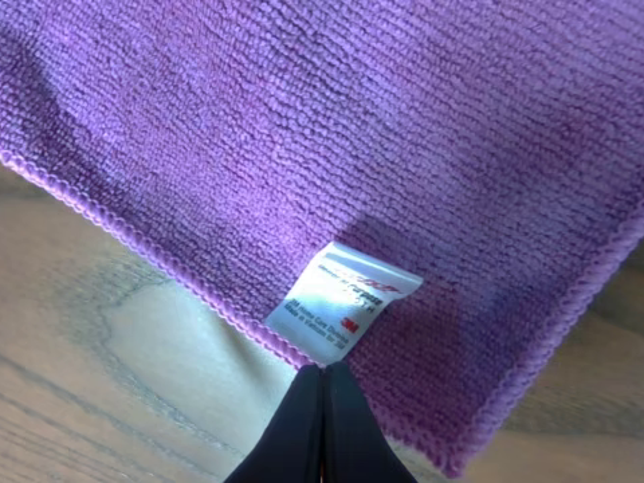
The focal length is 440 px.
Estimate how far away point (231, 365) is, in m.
0.125
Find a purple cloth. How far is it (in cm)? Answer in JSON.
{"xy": [467, 136], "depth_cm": 9.3}
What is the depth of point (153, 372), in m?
0.133
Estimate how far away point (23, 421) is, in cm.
15.4
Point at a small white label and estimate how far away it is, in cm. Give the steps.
Location: (348, 283)
Endpoints: (305, 351), (375, 259)
Size in the image = √((375 − 305)² + (351 − 259)²) = 116 px
Actual size ≈ 2.8 cm
Distance from the camera = focal length × actual size / size in the image = 440 × 2.8 / 116 = 10.6 cm
